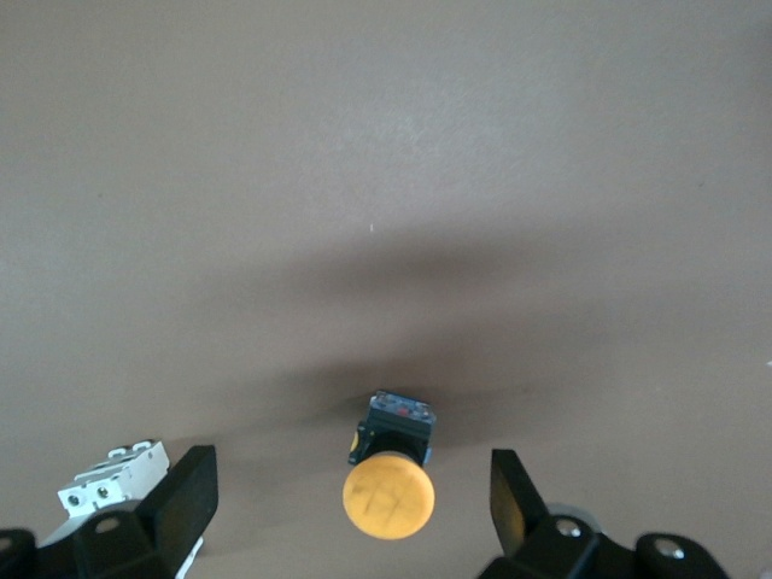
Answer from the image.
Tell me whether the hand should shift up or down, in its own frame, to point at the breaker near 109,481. In the gripper frame, pointing straight at the breaker near 109,481 requires the gripper to move down.
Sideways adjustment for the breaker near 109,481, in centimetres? Roughly 13.7 cm to the left for the breaker near 109,481.
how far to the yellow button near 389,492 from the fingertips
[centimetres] The fingertips are 4.2 cm from the yellow button near 389,492.
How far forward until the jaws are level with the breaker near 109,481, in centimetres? Around 7.7 cm to go.
